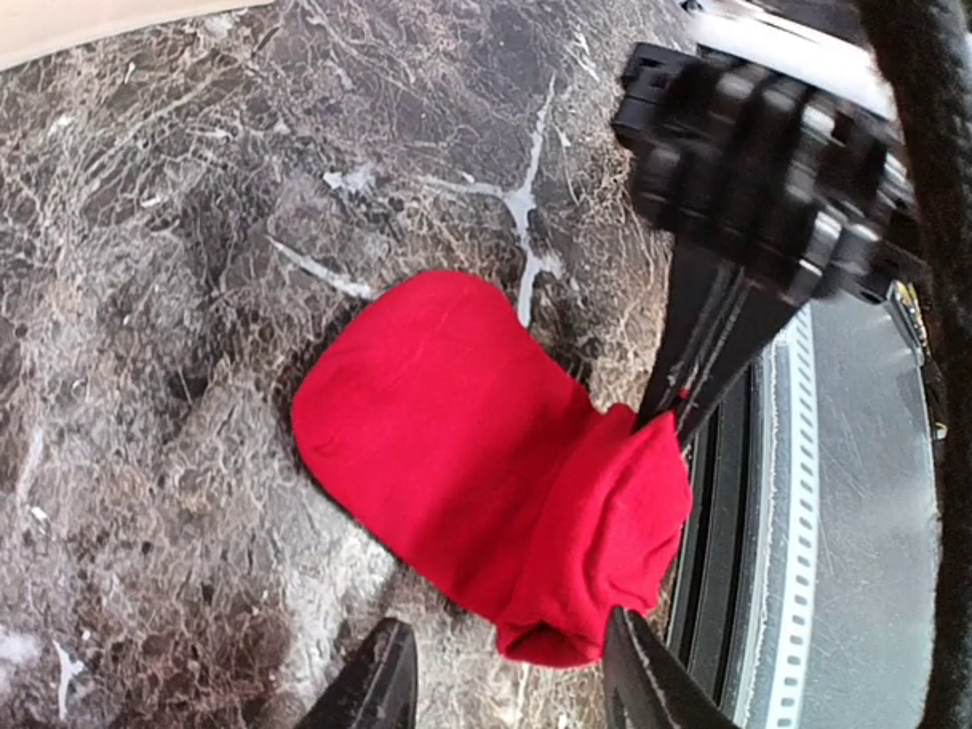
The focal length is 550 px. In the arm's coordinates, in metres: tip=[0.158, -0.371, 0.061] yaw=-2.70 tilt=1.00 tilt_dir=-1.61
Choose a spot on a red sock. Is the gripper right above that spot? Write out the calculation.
Red sock: pixel (477, 461)
Where the gripper would land: (394, 617)
Offset right in the image: about 0.021 m
Offset up in the image: about 0.043 m
Image right, in the arm's axes = (cos(yaw), sin(yaw)) = (cos(-2.70), sin(-2.70)) = (-0.904, -0.427)
Image up, in the arm's axes = (-sin(yaw), cos(yaw)) = (0.427, -0.904)
Move = offset right * image right + offset up * image up = 0.021 * (-0.904, -0.427) + 0.043 * (0.427, -0.904) = (-0.001, -0.048) m
Goal = tip + move = (0.158, -0.371) + (-0.001, -0.048) = (0.157, -0.419) m
Length of the move = sqrt((-0.001)^2 + (-0.048)^2) = 0.048 m
Lined up (within 0.02 m)? 0.048 >= 0.02, so no
